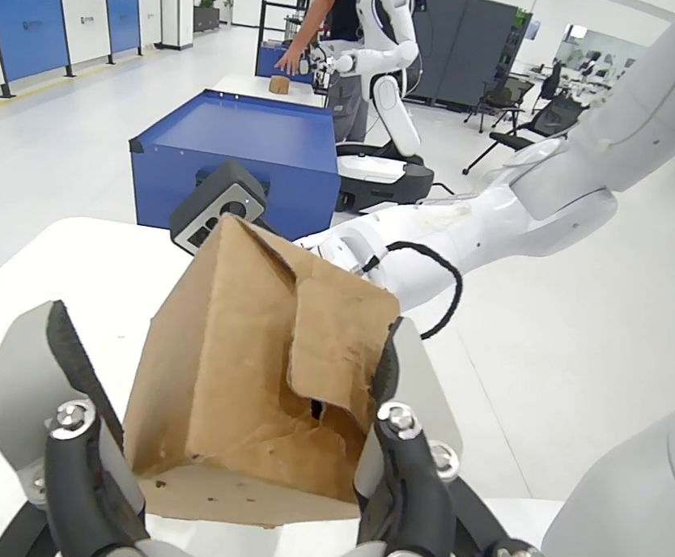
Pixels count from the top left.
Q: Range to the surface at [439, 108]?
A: 600 cm
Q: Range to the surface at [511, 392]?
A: 162 cm
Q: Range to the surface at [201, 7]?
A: 641 cm
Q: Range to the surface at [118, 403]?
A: 38 cm
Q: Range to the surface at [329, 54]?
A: 242 cm
